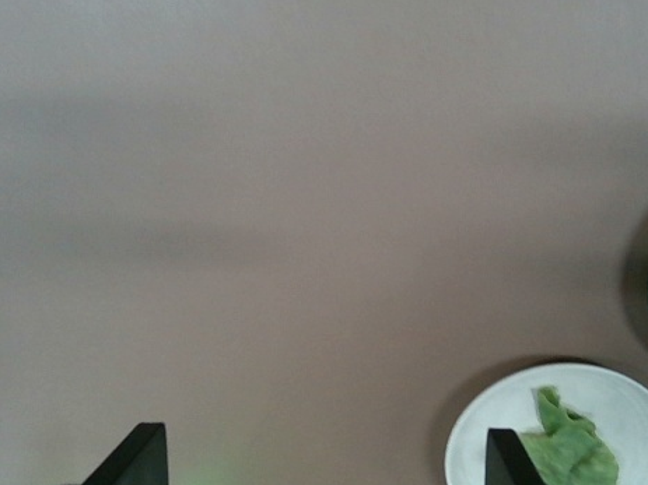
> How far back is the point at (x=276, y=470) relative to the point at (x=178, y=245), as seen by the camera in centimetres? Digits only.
7.1
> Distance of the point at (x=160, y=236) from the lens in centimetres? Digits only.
45.6
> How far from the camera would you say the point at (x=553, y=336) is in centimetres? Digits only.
43.7
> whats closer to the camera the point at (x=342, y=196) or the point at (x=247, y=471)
point at (x=342, y=196)
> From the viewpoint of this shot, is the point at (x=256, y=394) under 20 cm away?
Nope.
